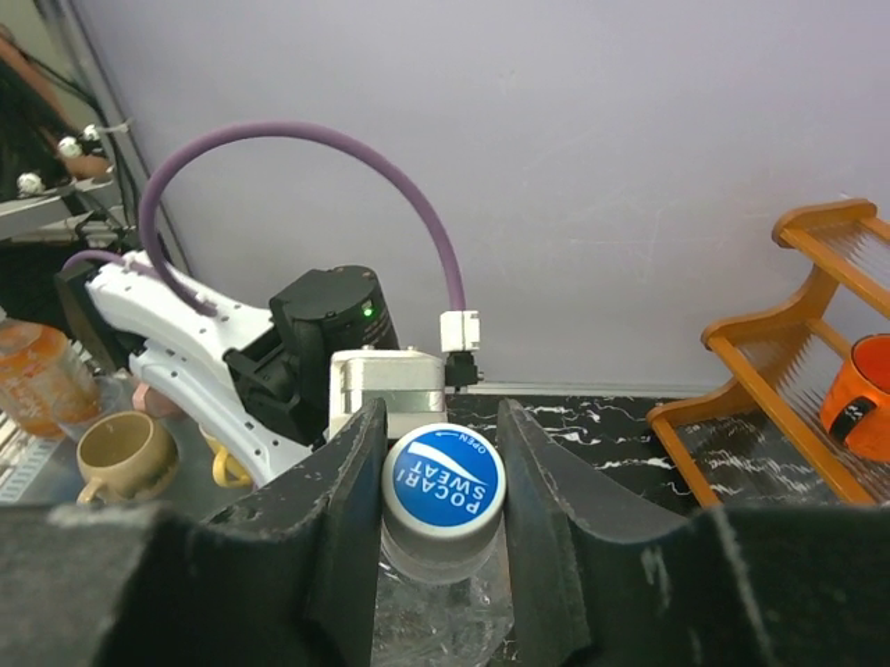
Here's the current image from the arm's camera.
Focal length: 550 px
The physical length of the white bottle cap @ (442, 471) comes to roughly 3.6 centimeters.
To fit around the white bottle cap @ (442, 471), the fingers should spread 2.6 centimeters.
Between the mug @ (854, 416) and the white bottle cap @ (442, 471), the one more in the foreground is the white bottle cap.
